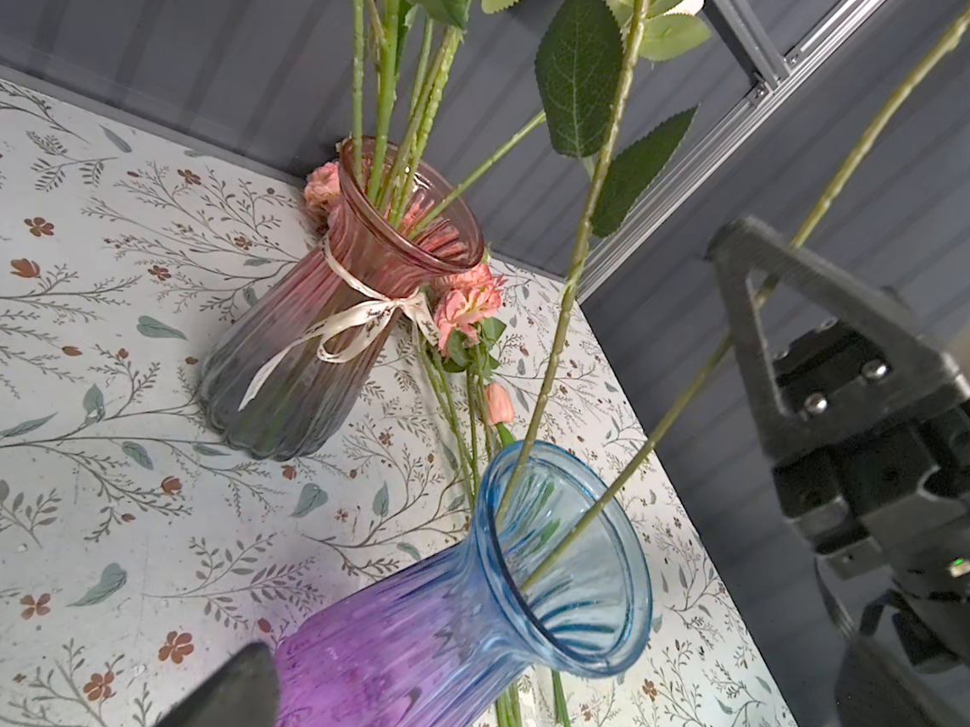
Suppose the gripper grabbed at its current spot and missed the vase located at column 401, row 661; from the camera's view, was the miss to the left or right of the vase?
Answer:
right
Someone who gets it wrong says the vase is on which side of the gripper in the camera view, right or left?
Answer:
right
